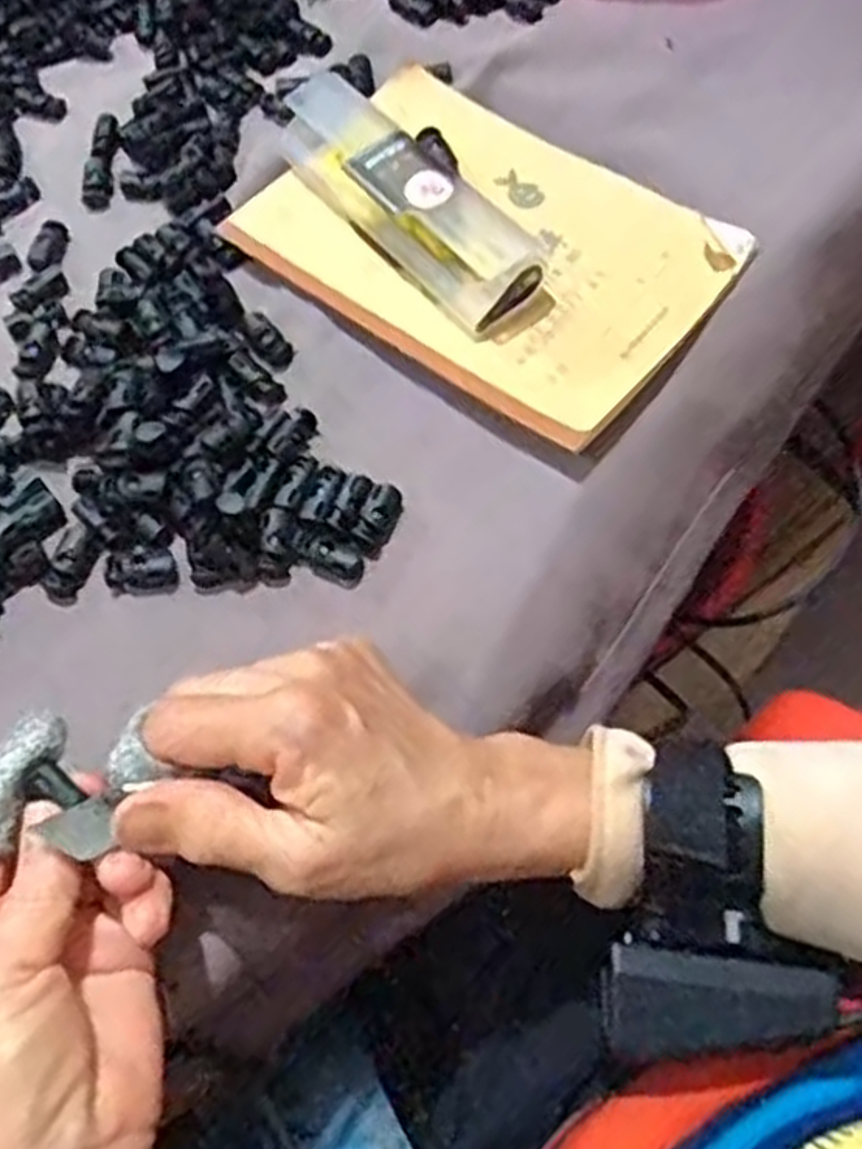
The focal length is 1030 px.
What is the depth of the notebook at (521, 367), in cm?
48.2
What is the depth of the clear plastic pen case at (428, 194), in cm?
48.1
